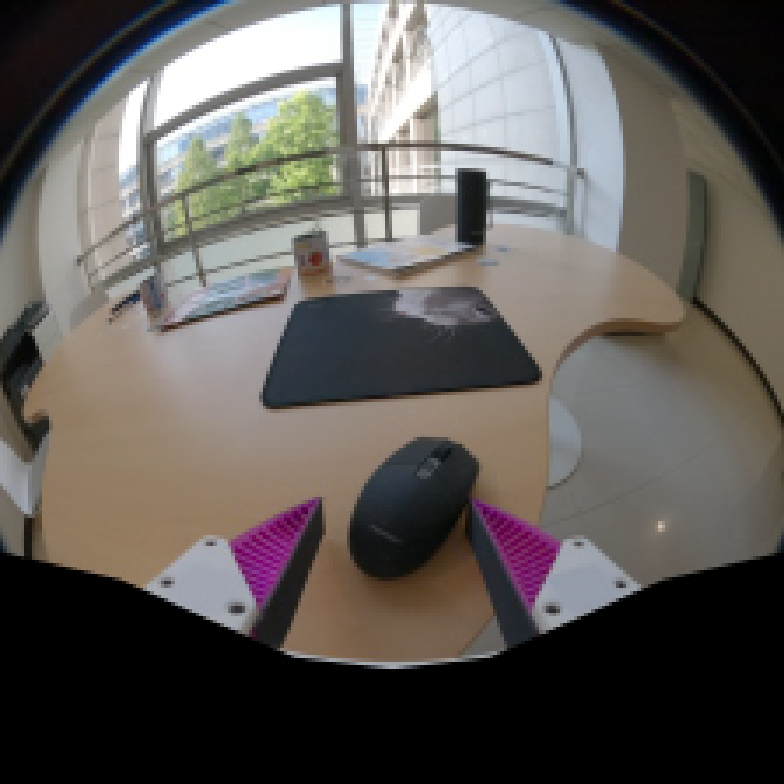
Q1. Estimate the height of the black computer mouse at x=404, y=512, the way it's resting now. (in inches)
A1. It's 1.8 in tall.

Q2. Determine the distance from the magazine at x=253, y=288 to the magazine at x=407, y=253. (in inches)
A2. About 13.0 in, straight-line.

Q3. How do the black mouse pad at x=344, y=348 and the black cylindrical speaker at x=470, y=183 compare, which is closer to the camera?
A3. The nearer one is the black mouse pad.

